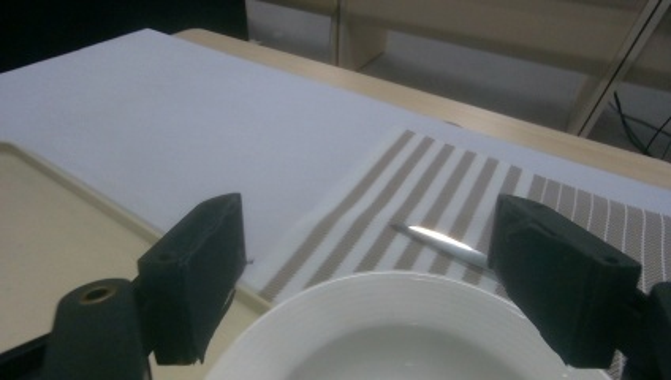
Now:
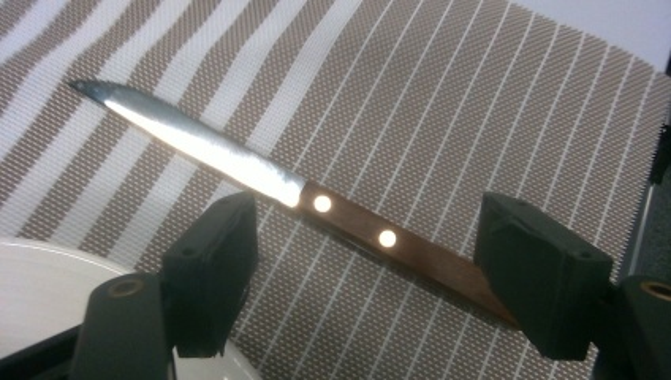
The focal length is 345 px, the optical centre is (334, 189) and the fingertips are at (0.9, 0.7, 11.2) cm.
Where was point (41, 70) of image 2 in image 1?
[376, 219]
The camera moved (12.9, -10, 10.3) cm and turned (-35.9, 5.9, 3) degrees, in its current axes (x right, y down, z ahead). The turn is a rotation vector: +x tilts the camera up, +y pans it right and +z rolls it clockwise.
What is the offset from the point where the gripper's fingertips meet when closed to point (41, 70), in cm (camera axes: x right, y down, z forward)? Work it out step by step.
Same point in image 1: (376, 219)
Lens distortion: small
Corrected for the turn = (376, 219) rotated by (35.9, -5.9, -3) degrees = (338, -19)
Parallax in x = 338 - 41 = 297 px
Pixels from centre = 338 - 334 = 4 px
Depth = (focal length * move right - pixels from centre * move ahead) / parallax = (345 * 12.9 - 4 * 10.3) / 297 = (4450.5 - 41.2) / 297 = 4409.3 / 297 = 14.8 cm
Right of the camera ≈ -12.7 cm
Down from the camera ≈ -5.2 cm
From the fingertips = (right, down, depth) - fingertips = (-12.7, -5.2, 14.8) - (0.9, 0.7, 11.2) = (-13.6, -5.9, 3.6) cm
Is that point where the fingertips would close? no
